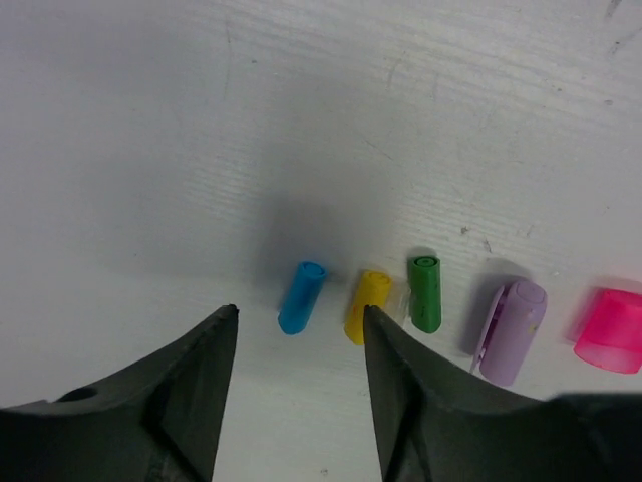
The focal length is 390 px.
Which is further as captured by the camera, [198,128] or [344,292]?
[344,292]

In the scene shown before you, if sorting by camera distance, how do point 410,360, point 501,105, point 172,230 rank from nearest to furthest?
point 410,360 < point 501,105 < point 172,230

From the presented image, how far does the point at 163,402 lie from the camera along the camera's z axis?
6.9 centimetres

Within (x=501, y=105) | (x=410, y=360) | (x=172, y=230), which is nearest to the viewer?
(x=410, y=360)

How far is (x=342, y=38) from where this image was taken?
0.419 ft

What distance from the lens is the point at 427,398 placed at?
0.07 metres

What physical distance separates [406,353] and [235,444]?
155mm

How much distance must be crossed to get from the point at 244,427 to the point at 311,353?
0.06 m

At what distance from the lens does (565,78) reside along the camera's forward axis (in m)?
0.13

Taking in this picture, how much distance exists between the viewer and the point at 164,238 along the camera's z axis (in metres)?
0.16

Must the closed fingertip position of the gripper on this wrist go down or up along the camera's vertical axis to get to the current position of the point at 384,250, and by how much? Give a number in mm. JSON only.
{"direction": "up", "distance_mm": 22}

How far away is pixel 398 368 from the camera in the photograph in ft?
0.28

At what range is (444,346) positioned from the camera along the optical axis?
0.578ft

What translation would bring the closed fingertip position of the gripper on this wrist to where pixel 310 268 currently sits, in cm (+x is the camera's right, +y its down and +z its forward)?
(0.1, -1.4, 1.1)

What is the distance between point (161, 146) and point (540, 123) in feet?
0.45

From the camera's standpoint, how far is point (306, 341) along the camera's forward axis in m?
0.18

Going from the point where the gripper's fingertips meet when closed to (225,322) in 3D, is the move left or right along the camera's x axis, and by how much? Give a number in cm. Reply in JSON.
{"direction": "left", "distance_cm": 2.3}

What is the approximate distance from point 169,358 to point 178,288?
0.08 meters

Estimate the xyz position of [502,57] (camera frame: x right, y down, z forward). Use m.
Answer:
(0.058, -0.062, 0.128)

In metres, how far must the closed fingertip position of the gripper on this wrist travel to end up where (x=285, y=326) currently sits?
0.02

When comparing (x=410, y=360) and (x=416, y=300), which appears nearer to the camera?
(x=410, y=360)

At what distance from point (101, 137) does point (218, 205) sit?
4.9 cm

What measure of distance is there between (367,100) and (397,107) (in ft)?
0.04

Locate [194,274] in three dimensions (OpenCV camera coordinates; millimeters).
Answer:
(-57, 13, 166)

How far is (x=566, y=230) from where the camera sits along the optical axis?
5.96 inches

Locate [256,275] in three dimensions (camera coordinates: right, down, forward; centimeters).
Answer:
(-3.0, 1.3, 16.5)

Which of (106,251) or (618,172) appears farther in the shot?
(106,251)
